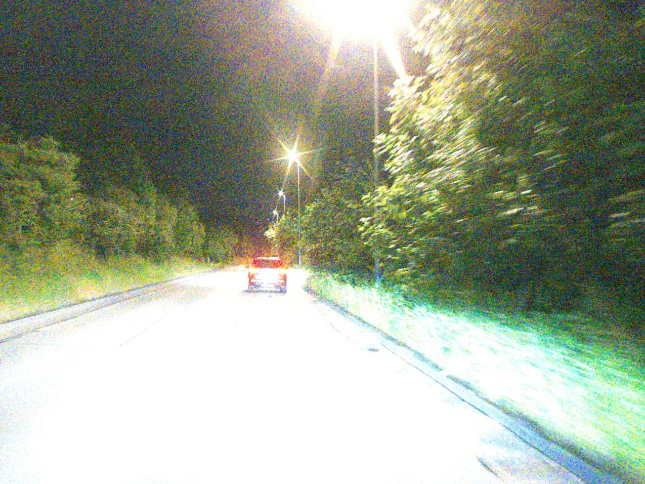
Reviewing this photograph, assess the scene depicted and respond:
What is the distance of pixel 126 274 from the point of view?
34.5 metres

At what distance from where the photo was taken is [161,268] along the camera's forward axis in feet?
160

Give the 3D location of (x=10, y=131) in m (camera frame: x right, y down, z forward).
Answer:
(-9.24, -3.13, 23.74)

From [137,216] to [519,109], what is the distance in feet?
97.1

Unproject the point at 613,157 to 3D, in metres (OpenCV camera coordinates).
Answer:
(3.16, -0.87, 9.13)

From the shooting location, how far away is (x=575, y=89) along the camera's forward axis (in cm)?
850

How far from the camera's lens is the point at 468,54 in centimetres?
1176

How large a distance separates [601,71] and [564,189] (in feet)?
6.89

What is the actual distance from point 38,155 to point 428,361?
16.4m

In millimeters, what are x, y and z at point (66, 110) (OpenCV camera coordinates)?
(-14316, -7005, 45026)

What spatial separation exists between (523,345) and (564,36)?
3147mm

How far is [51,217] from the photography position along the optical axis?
24056mm

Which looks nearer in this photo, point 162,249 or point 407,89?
point 407,89

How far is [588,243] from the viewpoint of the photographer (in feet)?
27.9

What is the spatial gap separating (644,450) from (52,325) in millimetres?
15151

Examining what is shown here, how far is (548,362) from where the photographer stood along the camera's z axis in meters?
7.64

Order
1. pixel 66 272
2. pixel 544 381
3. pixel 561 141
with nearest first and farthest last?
pixel 544 381 < pixel 561 141 < pixel 66 272

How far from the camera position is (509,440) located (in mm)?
7295

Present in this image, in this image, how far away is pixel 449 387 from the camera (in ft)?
33.2

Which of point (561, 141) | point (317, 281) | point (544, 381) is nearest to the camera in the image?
point (544, 381)

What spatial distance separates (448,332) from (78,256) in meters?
23.3
